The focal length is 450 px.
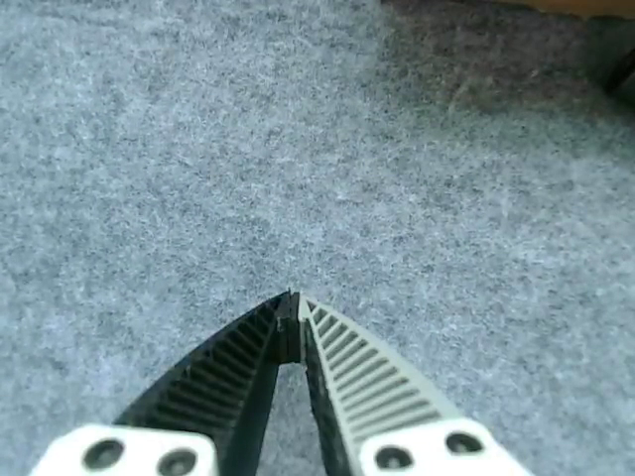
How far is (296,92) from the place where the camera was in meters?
0.138

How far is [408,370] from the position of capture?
9.4cm

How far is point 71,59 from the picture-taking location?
139 millimetres

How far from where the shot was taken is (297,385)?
0.130m

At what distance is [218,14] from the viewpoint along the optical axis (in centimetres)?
14.0

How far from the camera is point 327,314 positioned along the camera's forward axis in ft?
0.376

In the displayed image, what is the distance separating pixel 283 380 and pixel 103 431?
0.063 m

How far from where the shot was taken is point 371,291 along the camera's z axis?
13.4 centimetres

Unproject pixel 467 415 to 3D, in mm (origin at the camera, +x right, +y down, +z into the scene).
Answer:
(46, 53, 132)

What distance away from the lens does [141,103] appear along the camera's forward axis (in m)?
0.138

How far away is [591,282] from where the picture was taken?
134mm

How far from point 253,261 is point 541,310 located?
3.41 inches

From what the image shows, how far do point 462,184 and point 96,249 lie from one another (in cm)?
11.2

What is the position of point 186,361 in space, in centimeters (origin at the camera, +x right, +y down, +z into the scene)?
(-2.7, 2.8, 9.8)

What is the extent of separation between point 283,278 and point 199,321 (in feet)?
0.091

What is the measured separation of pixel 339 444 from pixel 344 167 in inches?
3.14

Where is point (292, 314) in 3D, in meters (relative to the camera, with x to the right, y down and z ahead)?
(-0.005, 0.022, 0.121)

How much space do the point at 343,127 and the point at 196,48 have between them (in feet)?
0.170
